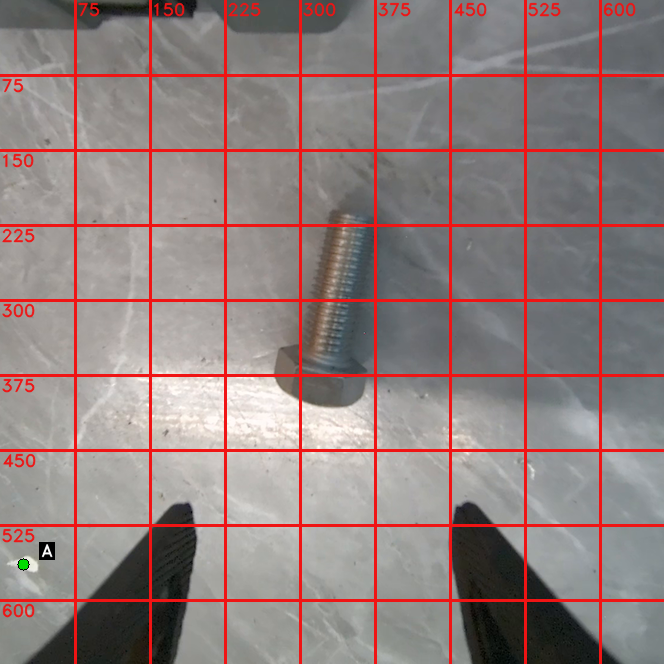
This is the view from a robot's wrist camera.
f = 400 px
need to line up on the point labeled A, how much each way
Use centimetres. left 12.0; down 7.7
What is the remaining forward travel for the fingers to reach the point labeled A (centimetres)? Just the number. 3.9
